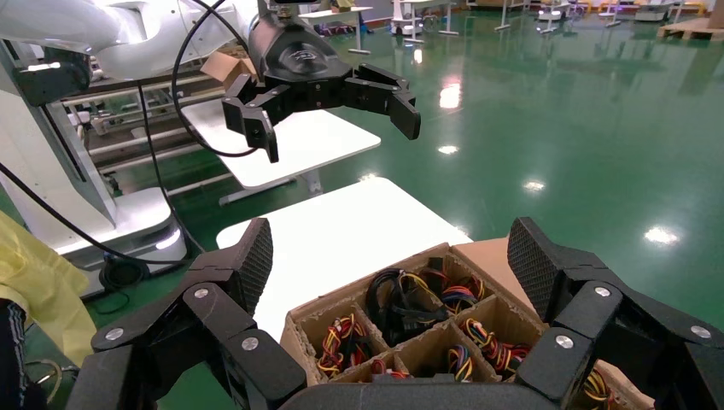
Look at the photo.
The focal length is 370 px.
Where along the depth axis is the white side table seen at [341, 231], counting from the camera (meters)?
around 1.039 m
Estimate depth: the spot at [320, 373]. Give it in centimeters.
around 39.4 cm
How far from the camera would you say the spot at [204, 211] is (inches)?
around 90.1 in
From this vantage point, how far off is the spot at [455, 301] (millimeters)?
around 493 mm
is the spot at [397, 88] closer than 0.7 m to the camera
yep
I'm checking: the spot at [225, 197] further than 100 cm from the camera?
yep
